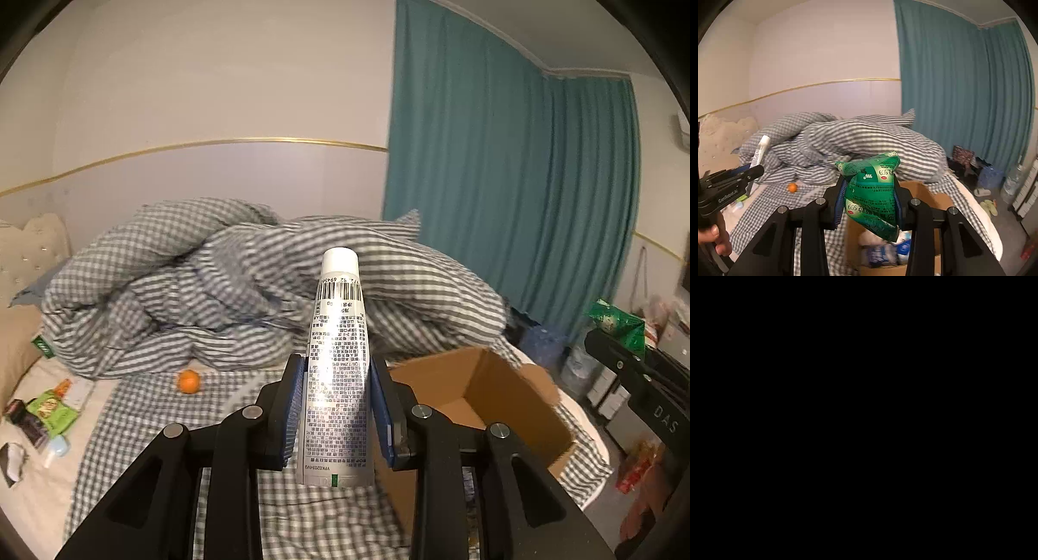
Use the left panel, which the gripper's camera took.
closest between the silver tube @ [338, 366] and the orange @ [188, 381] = silver tube
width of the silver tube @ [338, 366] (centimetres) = 2.8
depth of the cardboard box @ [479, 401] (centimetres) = 47.5
